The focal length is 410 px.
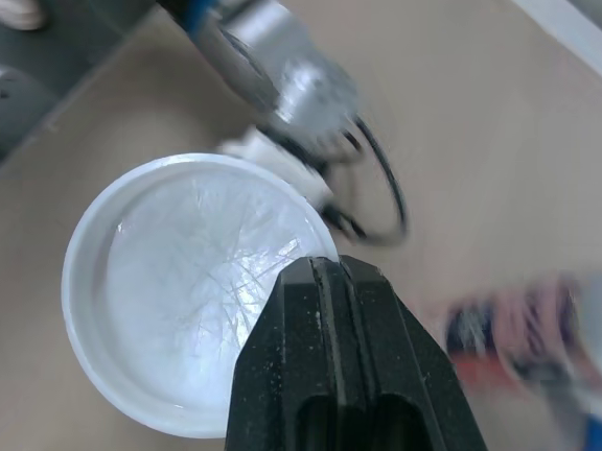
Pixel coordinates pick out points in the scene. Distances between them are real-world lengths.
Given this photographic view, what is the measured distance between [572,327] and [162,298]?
0.633 ft

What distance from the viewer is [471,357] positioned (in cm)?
25.2

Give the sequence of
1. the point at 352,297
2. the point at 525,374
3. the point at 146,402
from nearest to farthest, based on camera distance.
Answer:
the point at 352,297, the point at 146,402, the point at 525,374

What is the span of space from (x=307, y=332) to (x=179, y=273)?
0.058 metres

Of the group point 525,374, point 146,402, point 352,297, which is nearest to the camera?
point 352,297

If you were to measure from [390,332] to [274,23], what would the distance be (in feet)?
0.764

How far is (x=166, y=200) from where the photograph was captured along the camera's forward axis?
0.110 m

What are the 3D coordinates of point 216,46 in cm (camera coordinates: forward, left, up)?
(26.0, 5.4, 11.5)

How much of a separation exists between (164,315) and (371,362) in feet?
0.222

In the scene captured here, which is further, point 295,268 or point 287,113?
point 287,113

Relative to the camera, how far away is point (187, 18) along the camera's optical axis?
0.880 ft

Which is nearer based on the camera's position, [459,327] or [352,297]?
[352,297]

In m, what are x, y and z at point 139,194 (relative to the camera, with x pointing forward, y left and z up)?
(0.108, 0.043, 0.008)

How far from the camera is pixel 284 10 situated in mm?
253

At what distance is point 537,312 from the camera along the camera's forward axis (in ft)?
0.705

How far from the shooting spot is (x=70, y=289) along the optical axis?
0.098 metres

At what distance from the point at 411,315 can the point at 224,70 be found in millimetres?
247

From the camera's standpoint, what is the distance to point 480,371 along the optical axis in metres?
0.252

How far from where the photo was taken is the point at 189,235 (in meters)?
0.111

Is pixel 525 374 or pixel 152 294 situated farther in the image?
pixel 525 374

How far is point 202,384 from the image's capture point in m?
0.104

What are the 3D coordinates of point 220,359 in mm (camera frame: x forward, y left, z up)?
(106, 21, -35)
